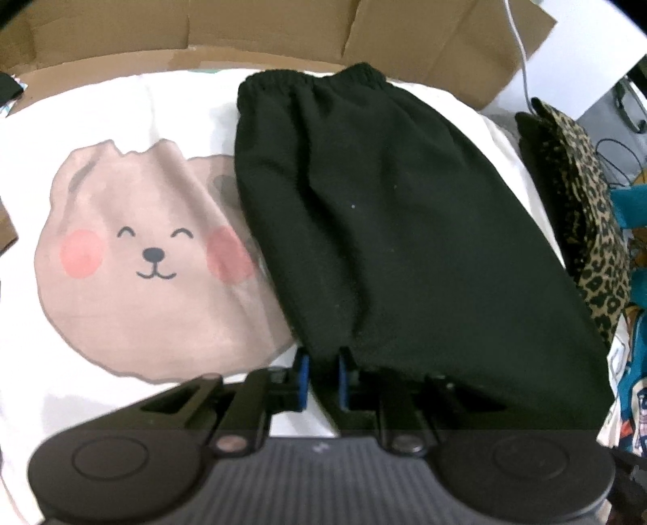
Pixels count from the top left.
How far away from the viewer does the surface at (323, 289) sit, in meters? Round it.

0.16 meters

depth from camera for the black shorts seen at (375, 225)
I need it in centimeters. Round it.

19 centimeters

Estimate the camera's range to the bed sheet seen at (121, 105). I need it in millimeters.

192 millimeters

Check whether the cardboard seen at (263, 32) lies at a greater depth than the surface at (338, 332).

Yep

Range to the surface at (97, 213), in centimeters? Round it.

16 centimeters

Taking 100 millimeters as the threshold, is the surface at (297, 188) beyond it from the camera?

Yep

